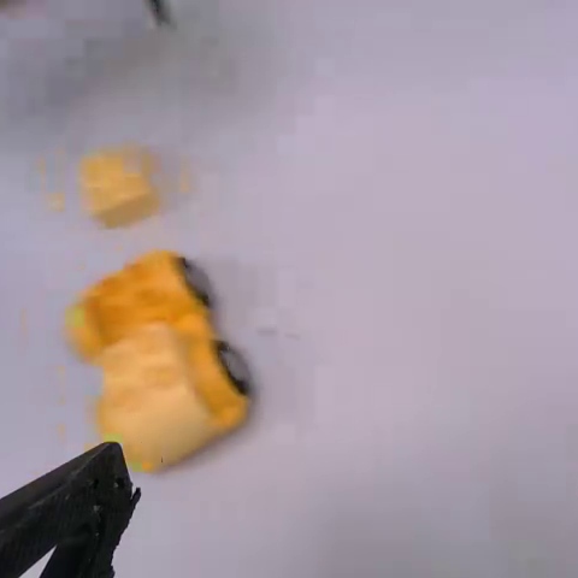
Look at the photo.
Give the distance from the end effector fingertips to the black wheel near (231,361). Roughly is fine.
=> 13 cm.
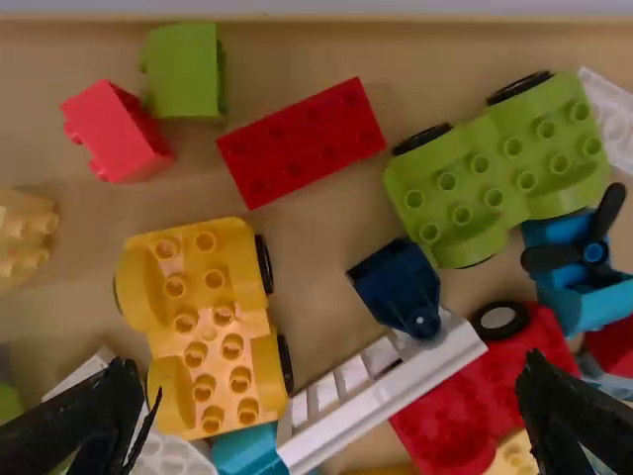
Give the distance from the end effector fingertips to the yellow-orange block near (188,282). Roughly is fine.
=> 9 cm.
